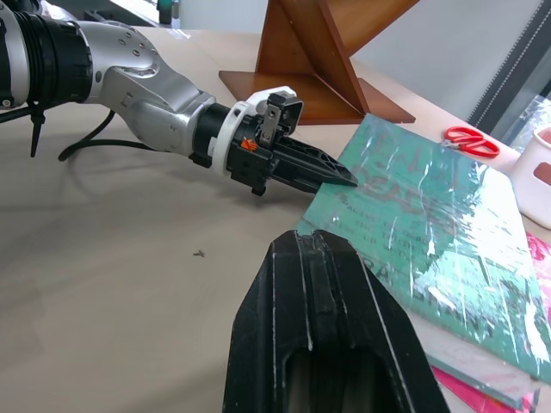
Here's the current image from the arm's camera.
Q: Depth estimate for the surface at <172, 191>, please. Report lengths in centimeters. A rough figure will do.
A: The camera is 30 centimeters from the surface at <172, 191>.
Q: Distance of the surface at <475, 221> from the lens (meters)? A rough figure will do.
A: 0.25 meters or so.
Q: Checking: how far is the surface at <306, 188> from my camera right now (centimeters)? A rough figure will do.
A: About 28 centimeters from the camera.
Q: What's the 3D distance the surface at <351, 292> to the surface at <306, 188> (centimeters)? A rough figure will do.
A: Roughly 22 centimeters.
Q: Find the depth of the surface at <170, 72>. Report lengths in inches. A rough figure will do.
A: The surface at <170, 72> sits about 11 inches away.
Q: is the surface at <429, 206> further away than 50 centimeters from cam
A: Nope.
